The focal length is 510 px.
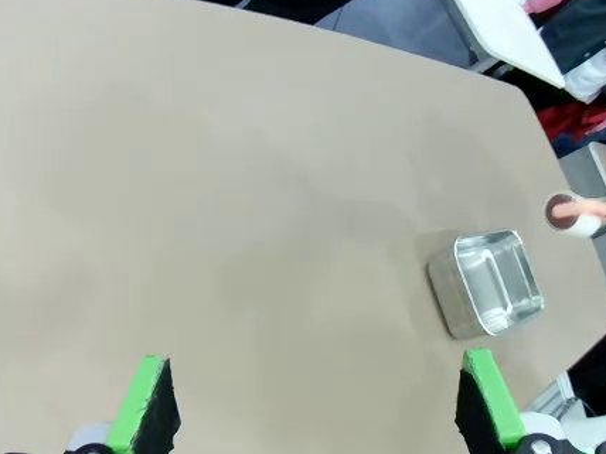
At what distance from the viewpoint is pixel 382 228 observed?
0.602 metres

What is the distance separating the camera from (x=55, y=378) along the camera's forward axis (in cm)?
32.6

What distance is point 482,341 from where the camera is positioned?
63.7cm

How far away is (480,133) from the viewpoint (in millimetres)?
881

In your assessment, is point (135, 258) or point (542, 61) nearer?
point (135, 258)

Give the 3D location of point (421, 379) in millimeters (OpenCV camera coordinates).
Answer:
(130, 169, 540)

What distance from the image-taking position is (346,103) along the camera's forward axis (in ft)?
2.167

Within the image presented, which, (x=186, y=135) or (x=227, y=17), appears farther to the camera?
(x=227, y=17)

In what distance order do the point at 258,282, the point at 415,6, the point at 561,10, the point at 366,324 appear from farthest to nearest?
the point at 415,6
the point at 561,10
the point at 366,324
the point at 258,282

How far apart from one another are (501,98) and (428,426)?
76.7 cm

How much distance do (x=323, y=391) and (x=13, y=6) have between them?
0.476m

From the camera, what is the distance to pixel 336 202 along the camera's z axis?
0.571 meters

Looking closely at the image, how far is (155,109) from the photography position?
0.472 metres

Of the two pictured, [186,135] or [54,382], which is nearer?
[54,382]

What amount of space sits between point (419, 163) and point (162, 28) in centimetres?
39.2

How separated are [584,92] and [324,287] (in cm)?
178.0

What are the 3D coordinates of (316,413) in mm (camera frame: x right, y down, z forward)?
(12, 169, 445)

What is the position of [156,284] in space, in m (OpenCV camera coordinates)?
(-0.119, 0.047, 0.404)

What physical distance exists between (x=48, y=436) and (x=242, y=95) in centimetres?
39.4

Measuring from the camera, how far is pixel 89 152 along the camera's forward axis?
0.412m

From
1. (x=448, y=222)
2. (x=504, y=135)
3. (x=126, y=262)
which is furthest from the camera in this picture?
(x=504, y=135)

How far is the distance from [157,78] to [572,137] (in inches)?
78.39

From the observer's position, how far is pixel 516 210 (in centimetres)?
84.7
